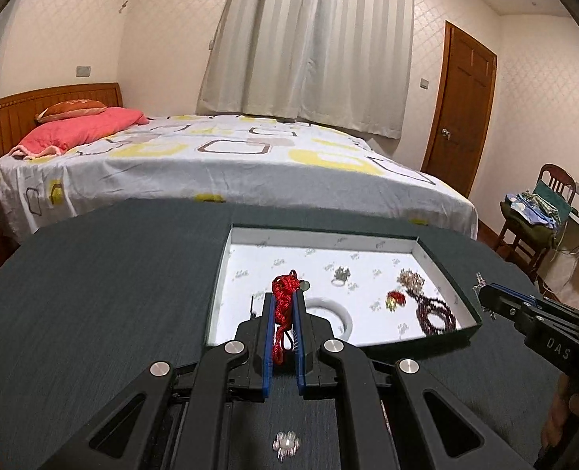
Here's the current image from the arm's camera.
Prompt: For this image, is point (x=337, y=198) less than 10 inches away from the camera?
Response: No.

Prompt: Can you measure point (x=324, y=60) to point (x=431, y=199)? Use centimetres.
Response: Close to 152.5 centimetres.

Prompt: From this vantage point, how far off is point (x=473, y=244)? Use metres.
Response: Somewhere near 0.536 metres.

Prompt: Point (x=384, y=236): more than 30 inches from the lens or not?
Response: No.

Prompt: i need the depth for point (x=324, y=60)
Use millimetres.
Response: It's roughly 1498 millimetres from the lens.

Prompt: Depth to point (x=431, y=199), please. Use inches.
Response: 24.2 inches, roughly.

